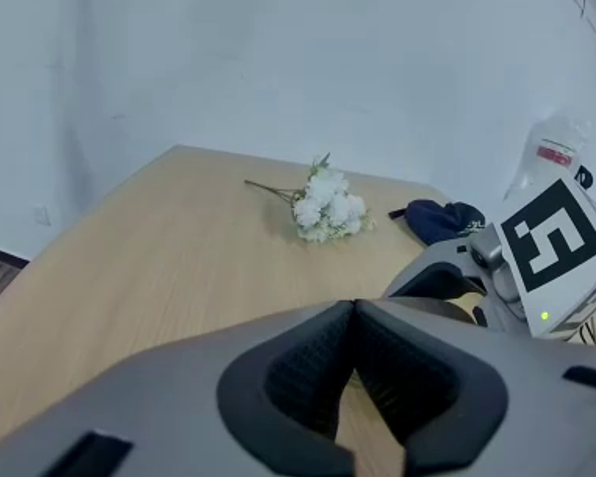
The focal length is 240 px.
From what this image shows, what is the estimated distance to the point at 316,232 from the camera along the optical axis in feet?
1.24

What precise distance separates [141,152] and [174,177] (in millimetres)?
389

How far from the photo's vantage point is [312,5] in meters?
0.55

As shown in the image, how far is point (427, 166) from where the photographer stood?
0.92 m

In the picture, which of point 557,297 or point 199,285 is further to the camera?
point 199,285

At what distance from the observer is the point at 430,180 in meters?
0.96

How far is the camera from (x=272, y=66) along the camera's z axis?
65.9 cm

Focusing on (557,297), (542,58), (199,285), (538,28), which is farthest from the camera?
(542,58)

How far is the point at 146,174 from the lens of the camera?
536 millimetres

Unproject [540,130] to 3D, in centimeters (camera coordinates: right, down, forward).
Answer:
(138.3, -56.6, 81.6)

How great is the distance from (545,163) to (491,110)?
1.680 ft

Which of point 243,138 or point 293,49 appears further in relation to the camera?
point 243,138

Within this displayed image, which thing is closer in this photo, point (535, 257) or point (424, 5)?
point (535, 257)

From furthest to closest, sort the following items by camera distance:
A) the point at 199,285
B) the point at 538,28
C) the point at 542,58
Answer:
the point at 542,58 → the point at 538,28 → the point at 199,285

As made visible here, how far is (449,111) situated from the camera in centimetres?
78.1

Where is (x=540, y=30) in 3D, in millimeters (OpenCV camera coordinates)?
(1263, -1077, 517)

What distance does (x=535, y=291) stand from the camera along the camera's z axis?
0.09 m

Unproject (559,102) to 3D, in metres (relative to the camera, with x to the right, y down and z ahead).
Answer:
(1.632, -0.793, 0.754)

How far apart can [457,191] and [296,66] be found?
973mm

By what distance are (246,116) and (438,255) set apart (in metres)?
0.76

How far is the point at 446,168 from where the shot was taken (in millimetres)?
933

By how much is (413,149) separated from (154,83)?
1.02m

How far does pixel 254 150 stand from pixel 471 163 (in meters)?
1.03
